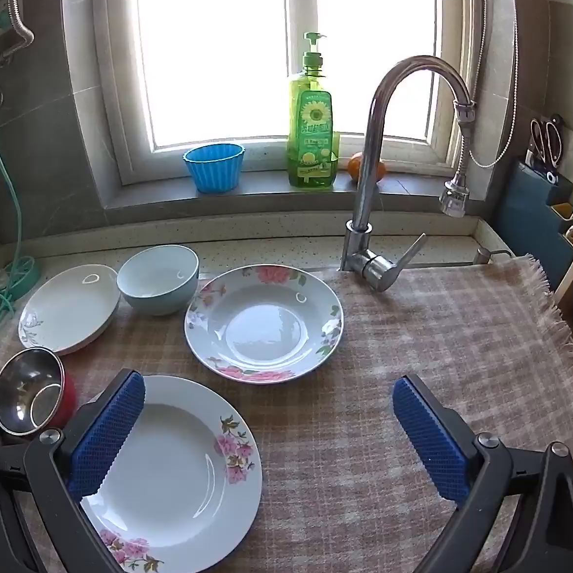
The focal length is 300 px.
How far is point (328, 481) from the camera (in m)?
0.232
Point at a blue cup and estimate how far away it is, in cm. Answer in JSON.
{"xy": [215, 164], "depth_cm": 47.6}
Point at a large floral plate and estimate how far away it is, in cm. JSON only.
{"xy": [176, 501], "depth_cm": 21.1}
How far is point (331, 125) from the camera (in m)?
0.445
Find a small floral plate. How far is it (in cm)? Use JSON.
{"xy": [261, 324], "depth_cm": 36.8}
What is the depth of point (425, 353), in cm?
32.6
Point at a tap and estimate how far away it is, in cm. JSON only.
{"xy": [376, 268], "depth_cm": 38.2}
